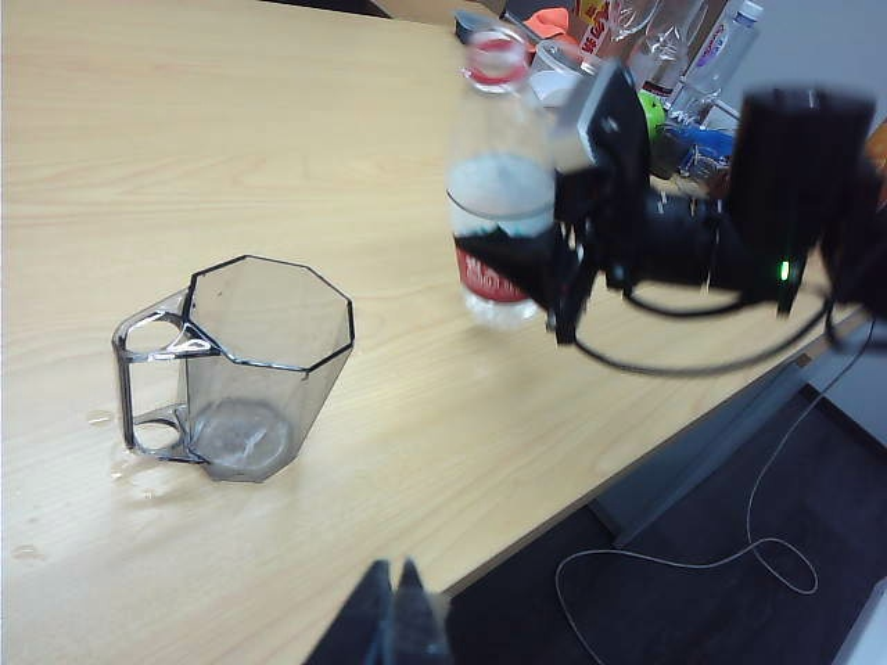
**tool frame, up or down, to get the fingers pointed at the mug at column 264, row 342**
Down.

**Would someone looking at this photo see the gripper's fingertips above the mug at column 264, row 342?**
No.

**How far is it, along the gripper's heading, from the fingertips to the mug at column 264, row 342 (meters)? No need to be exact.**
0.23 meters.

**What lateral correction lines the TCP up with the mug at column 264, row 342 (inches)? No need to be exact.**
4 inches left.

